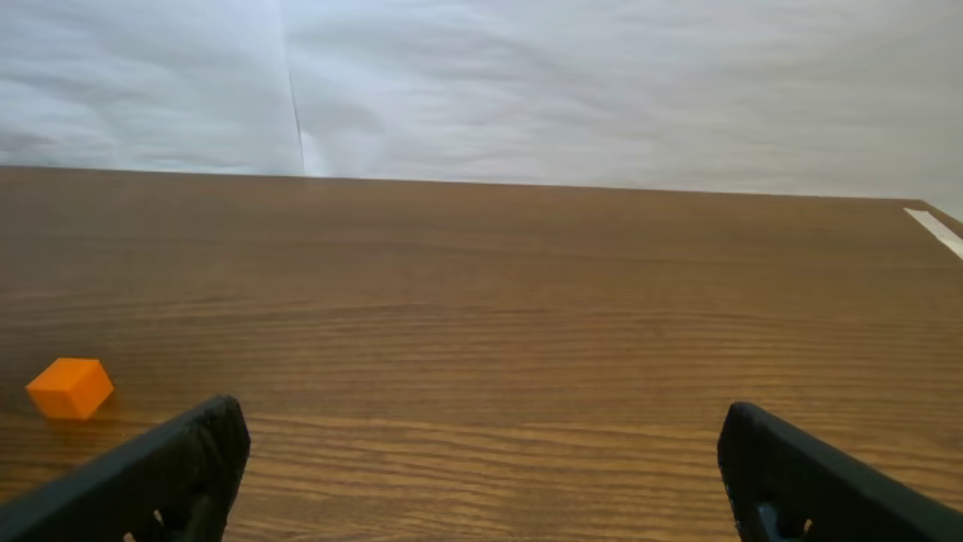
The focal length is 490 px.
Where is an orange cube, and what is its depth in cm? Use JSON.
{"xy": [68, 387], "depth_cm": 29.3}
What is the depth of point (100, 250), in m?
0.470
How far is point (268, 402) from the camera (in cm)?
31.9
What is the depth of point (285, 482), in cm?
27.1
